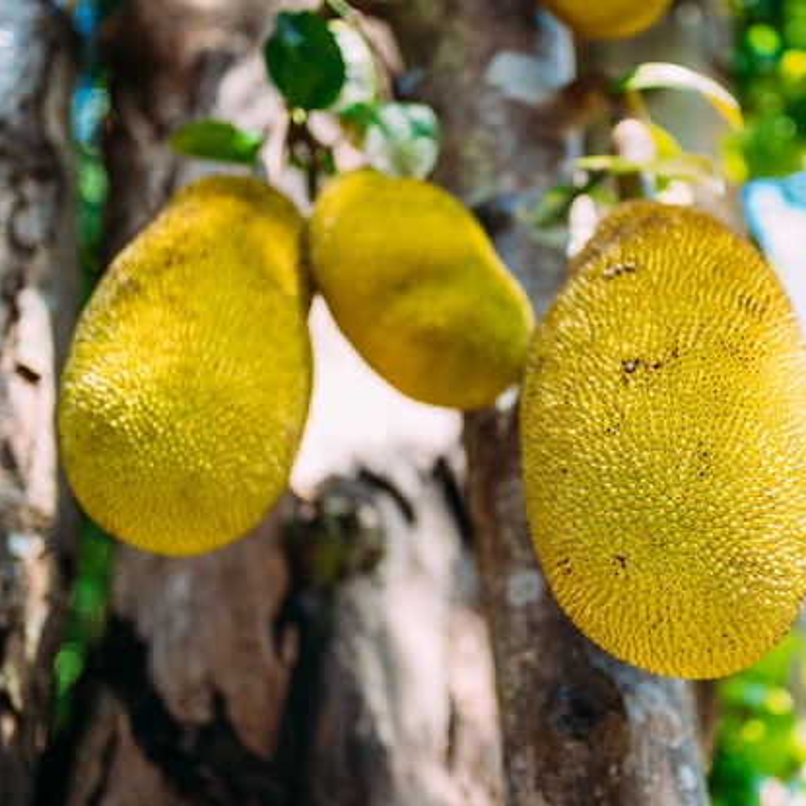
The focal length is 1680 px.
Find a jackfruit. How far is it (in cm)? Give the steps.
Location: (674, 445)
Endpoints: (655, 204), (694, 678)
Span in pixels = sqrt((694 - 655)^2 + (678 - 204)^2) = 476 px
Actual span ≈ 31.2 cm
Depth = focal length * actual span / span in pixels = 1680 * 31.2 / 476 = 110.1 cm
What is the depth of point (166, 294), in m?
1.27
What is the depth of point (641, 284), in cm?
120.6
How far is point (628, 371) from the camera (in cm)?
113.5
